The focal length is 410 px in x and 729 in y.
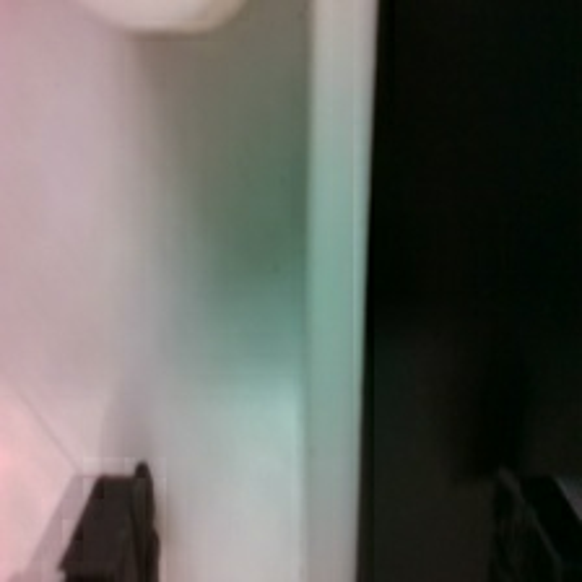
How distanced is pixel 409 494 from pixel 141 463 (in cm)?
5.8

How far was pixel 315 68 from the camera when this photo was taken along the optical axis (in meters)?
0.075

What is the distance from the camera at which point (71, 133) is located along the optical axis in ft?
0.250

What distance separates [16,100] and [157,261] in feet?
0.096

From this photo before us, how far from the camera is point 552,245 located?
0.269ft

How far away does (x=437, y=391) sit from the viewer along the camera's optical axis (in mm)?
85

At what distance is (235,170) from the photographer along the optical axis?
7.8 cm

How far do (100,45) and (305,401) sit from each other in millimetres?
54

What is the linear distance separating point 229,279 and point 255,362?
0.037 ft

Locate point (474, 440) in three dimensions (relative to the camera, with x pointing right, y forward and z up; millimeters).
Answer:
(39, 89, -19)

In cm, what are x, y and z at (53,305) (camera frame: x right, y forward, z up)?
(-4.9, 8.3, -0.2)

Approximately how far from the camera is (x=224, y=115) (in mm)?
76

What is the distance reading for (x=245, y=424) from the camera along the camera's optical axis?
0.288 feet

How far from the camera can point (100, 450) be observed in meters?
0.089

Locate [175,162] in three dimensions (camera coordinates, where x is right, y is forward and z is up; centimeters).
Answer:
(-2.3, 7.7, 1.3)

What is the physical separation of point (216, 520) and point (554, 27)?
8.7 cm

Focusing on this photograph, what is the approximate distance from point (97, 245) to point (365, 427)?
5.6 centimetres

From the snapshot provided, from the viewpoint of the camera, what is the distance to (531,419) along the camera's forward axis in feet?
0.292
